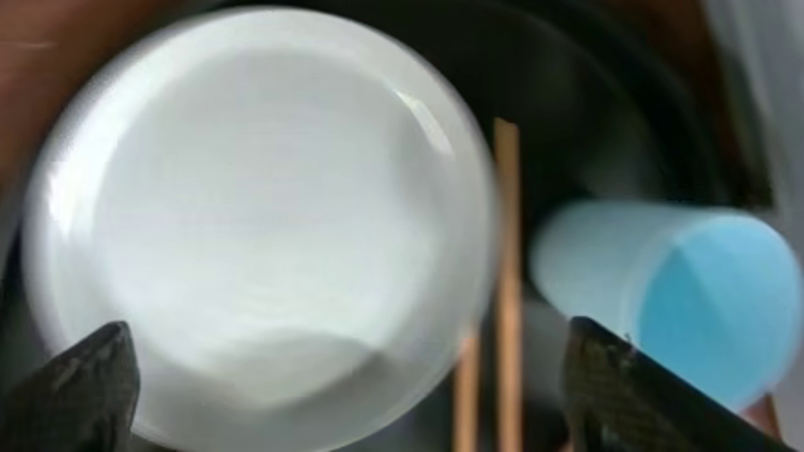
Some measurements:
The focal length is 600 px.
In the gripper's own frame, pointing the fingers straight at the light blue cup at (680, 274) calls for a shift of 14.0 cm right and 9.0 cm down.
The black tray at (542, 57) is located 22.8 cm from the end effector's fingertips.
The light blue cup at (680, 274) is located 21.2 cm from the end effector's fingertips.
